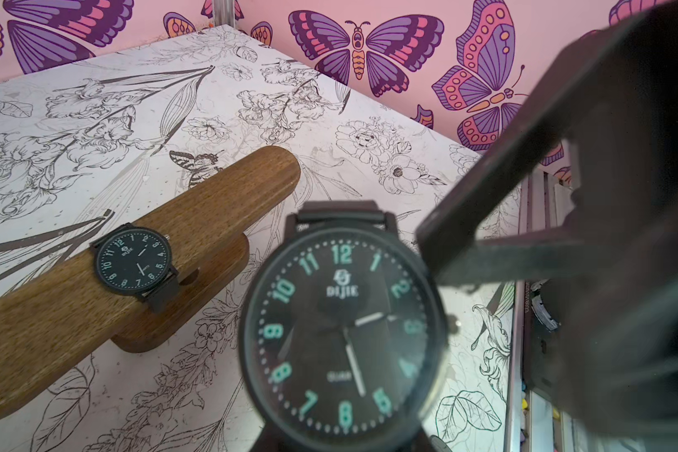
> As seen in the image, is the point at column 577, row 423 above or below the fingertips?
below
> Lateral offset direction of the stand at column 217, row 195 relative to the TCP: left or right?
left
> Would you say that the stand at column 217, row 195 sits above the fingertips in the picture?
yes
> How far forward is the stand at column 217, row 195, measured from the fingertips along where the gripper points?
14.9 centimetres
